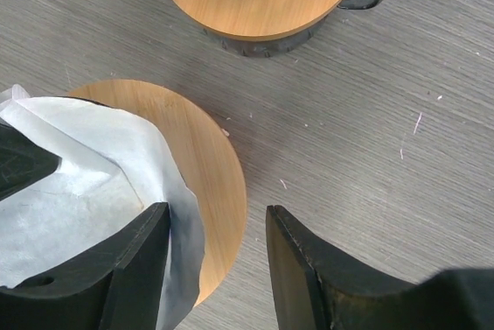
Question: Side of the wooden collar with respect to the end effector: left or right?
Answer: right

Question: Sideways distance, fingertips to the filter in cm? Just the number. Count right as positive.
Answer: -5.6

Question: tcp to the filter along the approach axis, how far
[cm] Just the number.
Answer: 0.8

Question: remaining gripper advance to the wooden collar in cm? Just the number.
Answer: 10.9

